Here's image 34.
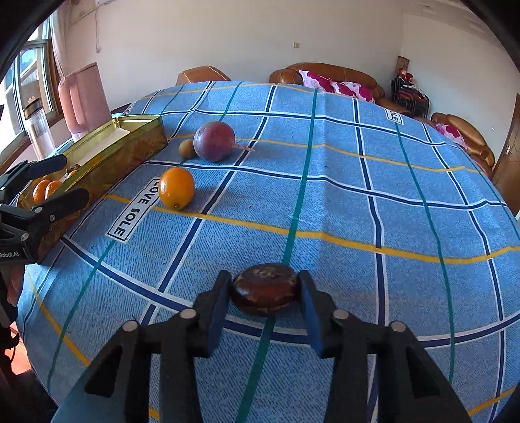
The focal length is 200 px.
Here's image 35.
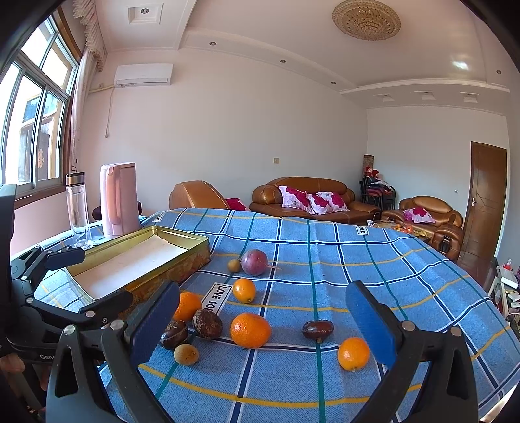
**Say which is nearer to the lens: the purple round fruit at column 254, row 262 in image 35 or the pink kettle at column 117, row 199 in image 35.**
the purple round fruit

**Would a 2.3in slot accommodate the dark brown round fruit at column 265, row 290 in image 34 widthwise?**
yes

